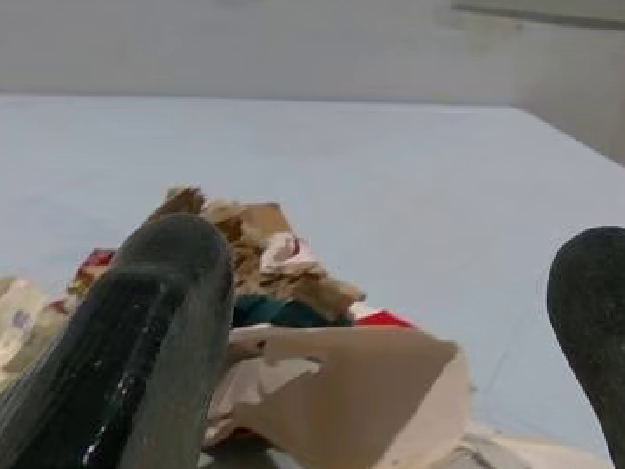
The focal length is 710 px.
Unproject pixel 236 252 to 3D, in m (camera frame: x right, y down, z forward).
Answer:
(-0.026, 0.006, 0.249)

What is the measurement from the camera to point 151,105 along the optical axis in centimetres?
82.6

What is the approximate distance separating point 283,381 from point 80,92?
66.8 cm

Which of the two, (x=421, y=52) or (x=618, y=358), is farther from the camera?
(x=421, y=52)

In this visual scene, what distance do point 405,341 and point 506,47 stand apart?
0.72 meters

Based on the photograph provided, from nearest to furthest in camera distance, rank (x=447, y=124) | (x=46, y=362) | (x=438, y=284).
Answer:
(x=46, y=362) → (x=438, y=284) → (x=447, y=124)

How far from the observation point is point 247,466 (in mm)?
257

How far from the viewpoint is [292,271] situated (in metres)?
0.27

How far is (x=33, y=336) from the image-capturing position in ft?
0.77

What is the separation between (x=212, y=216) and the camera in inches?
10.21

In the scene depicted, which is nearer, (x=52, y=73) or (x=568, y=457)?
(x=568, y=457)

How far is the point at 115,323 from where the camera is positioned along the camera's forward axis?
7.0cm

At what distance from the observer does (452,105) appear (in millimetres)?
864

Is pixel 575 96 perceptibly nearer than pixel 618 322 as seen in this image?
No

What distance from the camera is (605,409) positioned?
0.09m

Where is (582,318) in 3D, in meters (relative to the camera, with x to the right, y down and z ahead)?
(0.037, 0.012, 0.095)

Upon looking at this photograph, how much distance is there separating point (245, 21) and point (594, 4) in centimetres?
43.0

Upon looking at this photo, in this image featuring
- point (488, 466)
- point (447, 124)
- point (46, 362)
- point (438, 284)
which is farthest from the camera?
point (447, 124)

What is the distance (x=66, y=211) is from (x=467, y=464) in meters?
0.33

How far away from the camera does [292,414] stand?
253 mm

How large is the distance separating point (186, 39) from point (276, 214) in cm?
47.8

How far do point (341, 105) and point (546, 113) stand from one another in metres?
0.27

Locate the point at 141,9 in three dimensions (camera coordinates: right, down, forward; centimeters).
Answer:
(-19.9, -26.3, 81.9)
